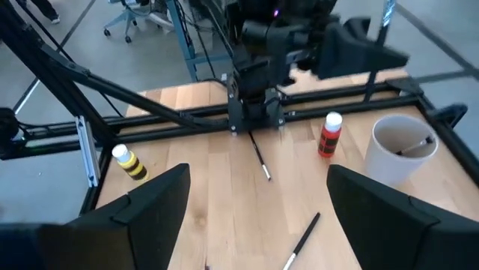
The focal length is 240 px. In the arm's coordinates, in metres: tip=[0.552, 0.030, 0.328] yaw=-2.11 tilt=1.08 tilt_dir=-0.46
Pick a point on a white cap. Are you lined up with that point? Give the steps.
White cap: at (333, 123)
Spot straight below the gripper: below the picture
Gap right in the picture ≈ 0.122 m
Gap up in the picture ≈ 0.237 m
Picture right, in the arm's axes = (cos(yaw), sin(yaw)) = (cos(-2.11), sin(-2.11)) = (-0.513, -0.858)
Picture up, in the arm's axes = (-sin(yaw), cos(yaw)) = (0.858, -0.513)
Move = gap right × picture right + gap up × picture up = 0.122 × (-0.513, -0.858) + 0.237 × (0.858, -0.513) = (0.141, -0.226) m
Target = tip + move = (0.552, 0.030) + (0.141, -0.226) = (0.693, -0.196) m
Distance to move = √(0.141² + (-0.226)²) = 0.266 m
Lined up (within 0.02 m)? 0.266 ≥ 0.02, so no
